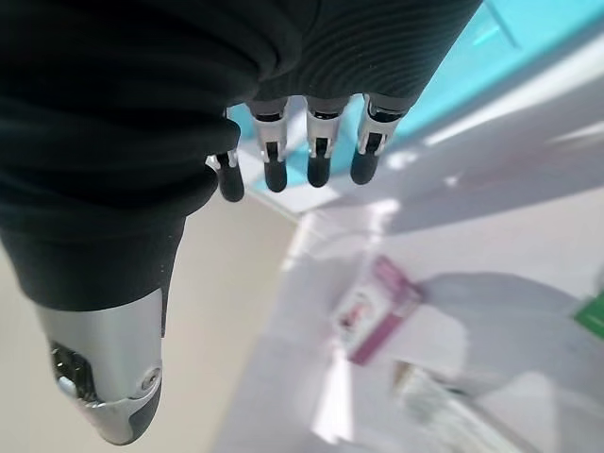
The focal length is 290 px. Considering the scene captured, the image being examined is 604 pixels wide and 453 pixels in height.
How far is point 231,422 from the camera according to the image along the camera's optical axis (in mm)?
307

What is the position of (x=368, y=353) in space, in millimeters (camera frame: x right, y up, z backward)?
(75, -135, -315)

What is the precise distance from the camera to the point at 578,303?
0.646 feet

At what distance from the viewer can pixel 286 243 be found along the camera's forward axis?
63.5cm

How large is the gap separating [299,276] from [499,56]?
0.274m

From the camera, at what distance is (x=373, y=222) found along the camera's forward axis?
40.3cm

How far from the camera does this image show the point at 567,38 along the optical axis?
14.1cm

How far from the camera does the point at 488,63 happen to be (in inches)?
6.54

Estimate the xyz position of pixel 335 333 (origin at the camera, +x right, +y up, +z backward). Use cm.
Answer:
(4.5, -12.9, -35.8)

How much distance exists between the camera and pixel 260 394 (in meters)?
0.321

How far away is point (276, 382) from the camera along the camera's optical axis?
0.329 meters

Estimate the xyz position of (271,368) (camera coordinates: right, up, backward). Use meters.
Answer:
(-0.031, -0.159, -0.331)

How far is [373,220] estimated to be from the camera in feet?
1.324

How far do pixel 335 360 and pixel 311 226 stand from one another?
0.537ft
